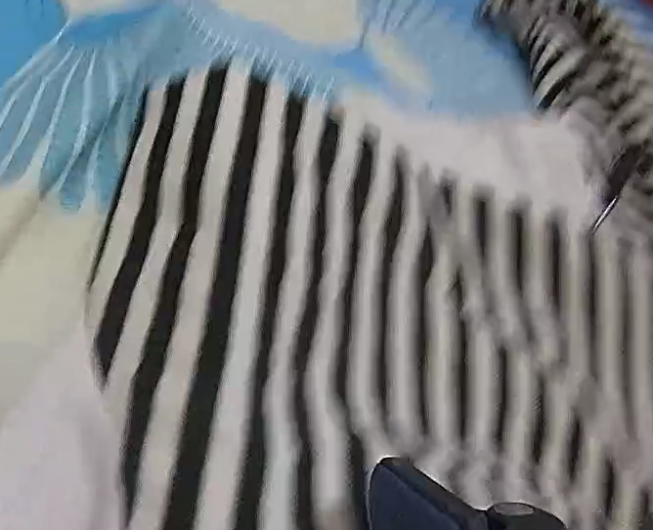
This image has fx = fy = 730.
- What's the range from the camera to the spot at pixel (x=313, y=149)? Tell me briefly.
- Roughly 25.9 centimeters.
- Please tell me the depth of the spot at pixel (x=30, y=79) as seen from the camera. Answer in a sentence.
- It's roughly 27.5 centimeters from the lens.
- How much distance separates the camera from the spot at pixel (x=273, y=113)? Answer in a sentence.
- I'd say 26.0 centimeters.
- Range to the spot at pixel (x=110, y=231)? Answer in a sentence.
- The camera is 23.9 centimeters from the spot at pixel (x=110, y=231).
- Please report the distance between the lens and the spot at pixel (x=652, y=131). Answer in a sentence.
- I'd estimate 40.2 centimeters.
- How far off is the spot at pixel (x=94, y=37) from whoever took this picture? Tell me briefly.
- 30.7 centimeters or so.
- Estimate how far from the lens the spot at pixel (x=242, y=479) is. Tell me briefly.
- Roughly 19.0 centimeters.
